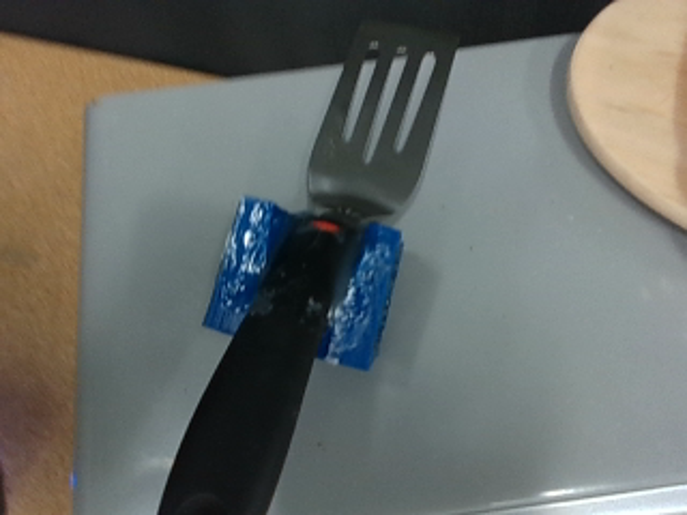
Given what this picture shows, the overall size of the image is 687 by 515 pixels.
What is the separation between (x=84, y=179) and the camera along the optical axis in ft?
0.850

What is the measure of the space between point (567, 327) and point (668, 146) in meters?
0.073

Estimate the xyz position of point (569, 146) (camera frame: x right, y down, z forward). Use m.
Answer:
(0.080, -0.041, 0.246)

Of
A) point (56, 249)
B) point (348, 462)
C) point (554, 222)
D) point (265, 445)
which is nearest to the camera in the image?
point (265, 445)

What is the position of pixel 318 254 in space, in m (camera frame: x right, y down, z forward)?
(-0.010, -0.001, 0.190)

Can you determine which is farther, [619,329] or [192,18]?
[192,18]

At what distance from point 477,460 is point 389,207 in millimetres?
90

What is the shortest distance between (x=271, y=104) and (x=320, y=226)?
83 millimetres

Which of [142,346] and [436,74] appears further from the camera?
[436,74]

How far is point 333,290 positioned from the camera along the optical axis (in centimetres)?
18.2

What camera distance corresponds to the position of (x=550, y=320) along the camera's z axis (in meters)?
0.223

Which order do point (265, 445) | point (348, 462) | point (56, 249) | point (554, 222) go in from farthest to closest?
1. point (56, 249)
2. point (554, 222)
3. point (348, 462)
4. point (265, 445)

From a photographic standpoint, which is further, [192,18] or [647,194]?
[192,18]

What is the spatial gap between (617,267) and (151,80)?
18.07 inches

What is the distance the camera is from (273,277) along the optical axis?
18.2 cm

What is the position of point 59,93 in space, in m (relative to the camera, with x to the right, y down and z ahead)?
(-0.253, -0.140, 0.566)

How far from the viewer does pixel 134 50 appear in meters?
0.569

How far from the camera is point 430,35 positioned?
0.271 m

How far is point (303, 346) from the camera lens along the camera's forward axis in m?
0.168

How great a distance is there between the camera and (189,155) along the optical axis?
0.254 meters

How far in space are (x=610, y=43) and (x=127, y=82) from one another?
1.437ft

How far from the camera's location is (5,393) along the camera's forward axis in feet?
1.539

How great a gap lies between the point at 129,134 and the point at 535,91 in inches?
6.29
